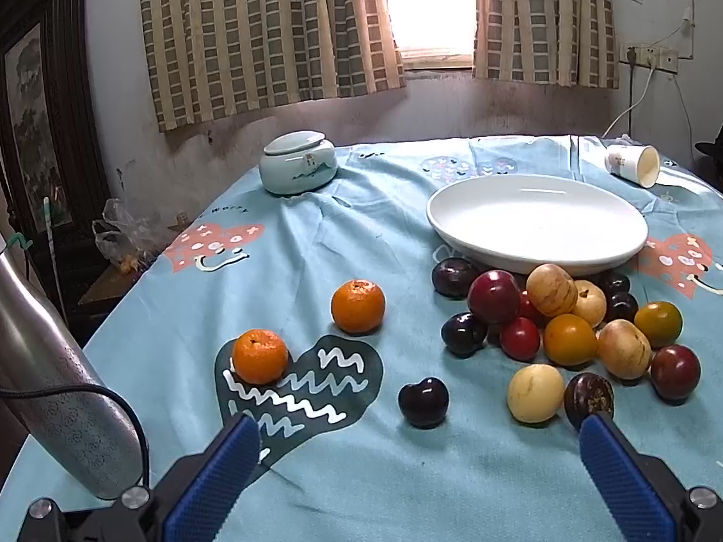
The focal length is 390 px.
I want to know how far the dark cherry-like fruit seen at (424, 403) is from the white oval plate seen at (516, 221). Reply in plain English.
Straight-line distance, the dark cherry-like fruit seen at (424, 403) to the white oval plate seen at (516, 221): 29.9 cm.
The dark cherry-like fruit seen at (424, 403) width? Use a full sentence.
The physical width of the dark cherry-like fruit seen at (424, 403) comes out to 3.2 cm.
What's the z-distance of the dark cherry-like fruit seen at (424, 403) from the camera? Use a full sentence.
The distance between the lens and the dark cherry-like fruit seen at (424, 403) is 24.3 cm.
